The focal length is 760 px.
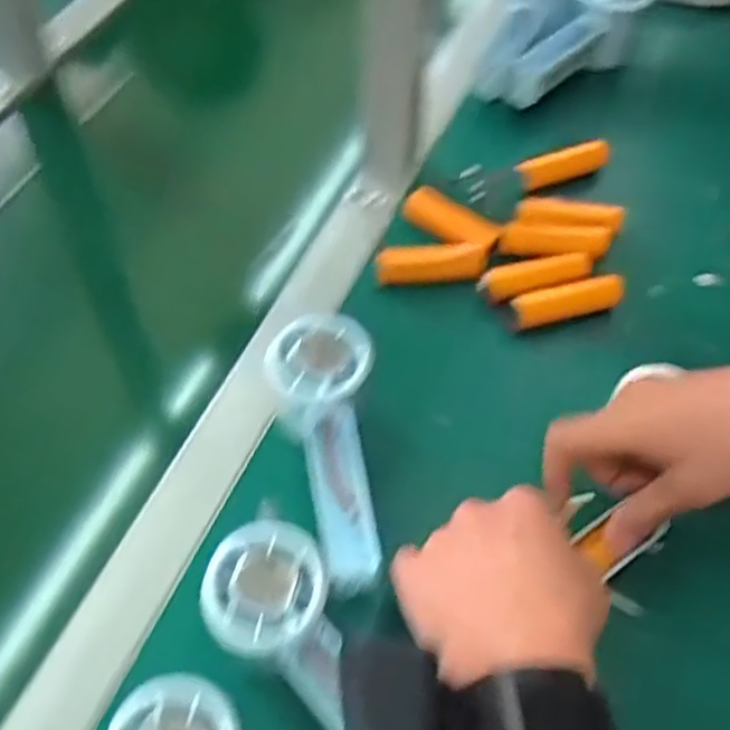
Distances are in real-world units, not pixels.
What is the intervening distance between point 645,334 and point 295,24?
1.20m

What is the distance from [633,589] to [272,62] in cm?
137.5

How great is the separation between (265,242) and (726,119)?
1278mm

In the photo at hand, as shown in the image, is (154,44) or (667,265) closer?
(667,265)

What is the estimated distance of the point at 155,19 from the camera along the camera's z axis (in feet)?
4.53

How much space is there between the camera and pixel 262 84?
157.2 cm

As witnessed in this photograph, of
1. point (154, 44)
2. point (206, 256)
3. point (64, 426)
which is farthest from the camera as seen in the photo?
point (206, 256)

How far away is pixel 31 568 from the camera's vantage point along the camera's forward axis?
111.6cm

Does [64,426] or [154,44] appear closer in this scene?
[64,426]

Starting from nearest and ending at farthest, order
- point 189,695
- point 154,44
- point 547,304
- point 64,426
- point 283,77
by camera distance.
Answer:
point 189,695
point 547,304
point 64,426
point 154,44
point 283,77

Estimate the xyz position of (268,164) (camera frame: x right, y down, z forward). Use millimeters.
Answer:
(-215, -442, 1720)

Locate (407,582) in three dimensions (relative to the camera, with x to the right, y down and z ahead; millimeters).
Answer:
(19, 100, 345)

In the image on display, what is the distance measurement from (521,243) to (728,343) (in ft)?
0.50

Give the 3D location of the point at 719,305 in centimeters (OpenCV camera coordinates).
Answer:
(24.2, -4.0, 54.1)

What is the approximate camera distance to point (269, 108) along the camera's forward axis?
1624 millimetres

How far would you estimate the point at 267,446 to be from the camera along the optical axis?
17.97 inches

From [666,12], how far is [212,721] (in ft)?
2.49

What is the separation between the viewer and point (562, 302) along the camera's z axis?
1.700 ft

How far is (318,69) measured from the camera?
1590 millimetres

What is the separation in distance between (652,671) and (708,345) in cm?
22.8

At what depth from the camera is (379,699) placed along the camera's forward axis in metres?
0.26

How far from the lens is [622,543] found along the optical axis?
395mm

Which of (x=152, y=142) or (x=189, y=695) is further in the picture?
(x=152, y=142)
